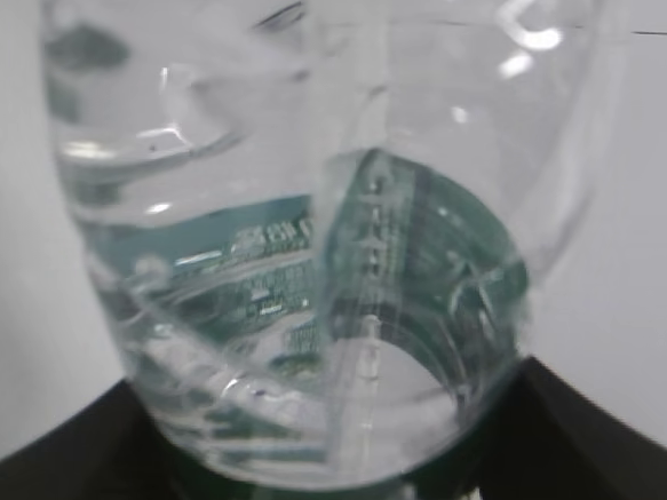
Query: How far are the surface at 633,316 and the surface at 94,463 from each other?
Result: about 300 millimetres
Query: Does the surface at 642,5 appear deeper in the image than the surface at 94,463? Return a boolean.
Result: true
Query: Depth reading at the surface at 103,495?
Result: about 69 millimetres
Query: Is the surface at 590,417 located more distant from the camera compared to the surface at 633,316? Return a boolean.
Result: false
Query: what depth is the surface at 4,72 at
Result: about 179 millimetres
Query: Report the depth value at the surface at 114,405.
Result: about 85 millimetres
